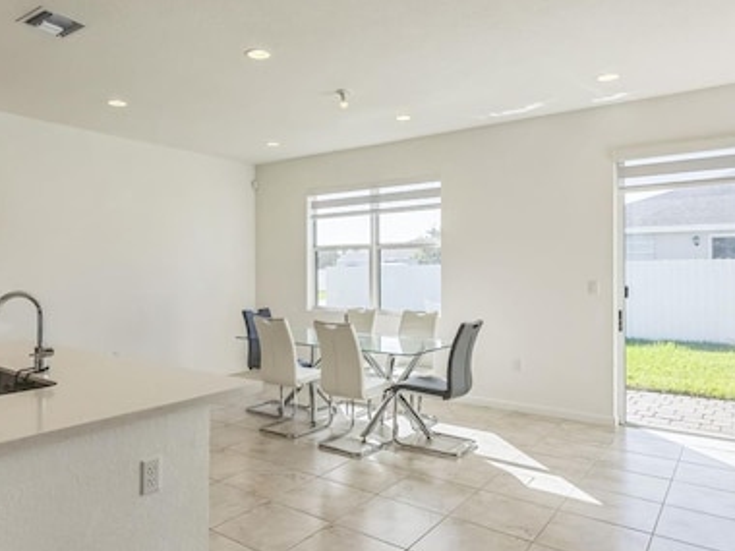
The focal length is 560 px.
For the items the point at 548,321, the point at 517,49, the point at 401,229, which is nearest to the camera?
the point at 517,49

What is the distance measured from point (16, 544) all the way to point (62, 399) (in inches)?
18.3

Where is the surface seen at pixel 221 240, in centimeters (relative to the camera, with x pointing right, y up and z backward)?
(-182, 43, -670)

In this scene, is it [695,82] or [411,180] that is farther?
[411,180]

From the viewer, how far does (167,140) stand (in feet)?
18.5

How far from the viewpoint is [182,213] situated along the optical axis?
20.2 feet

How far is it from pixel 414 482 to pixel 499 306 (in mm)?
2340

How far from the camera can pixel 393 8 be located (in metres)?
2.85

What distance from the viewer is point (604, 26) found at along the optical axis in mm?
3179

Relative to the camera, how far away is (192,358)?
6.29 m

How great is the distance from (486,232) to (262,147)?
8.60ft

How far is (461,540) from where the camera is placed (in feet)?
9.28

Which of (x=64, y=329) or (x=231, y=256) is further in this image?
(x=231, y=256)

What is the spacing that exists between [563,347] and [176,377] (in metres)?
3.89

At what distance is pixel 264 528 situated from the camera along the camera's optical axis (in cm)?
285

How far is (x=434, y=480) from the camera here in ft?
11.9

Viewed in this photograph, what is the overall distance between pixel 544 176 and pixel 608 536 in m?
3.18

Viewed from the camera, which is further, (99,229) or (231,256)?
(231,256)

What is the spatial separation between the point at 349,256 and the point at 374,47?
349 cm

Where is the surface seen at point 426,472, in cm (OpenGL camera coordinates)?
(37, -131, -376)

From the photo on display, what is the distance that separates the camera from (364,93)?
4252 millimetres

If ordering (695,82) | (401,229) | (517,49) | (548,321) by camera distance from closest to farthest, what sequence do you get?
(517,49), (695,82), (548,321), (401,229)

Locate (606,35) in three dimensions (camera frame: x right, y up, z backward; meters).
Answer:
(1.35, 1.38, -3.32)
